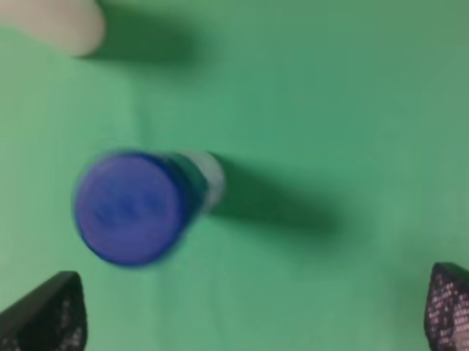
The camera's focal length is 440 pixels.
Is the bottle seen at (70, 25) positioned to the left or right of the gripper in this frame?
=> left
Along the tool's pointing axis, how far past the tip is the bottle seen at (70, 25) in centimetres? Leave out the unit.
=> 22.0
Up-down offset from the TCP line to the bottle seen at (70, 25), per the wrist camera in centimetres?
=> 5.4 up
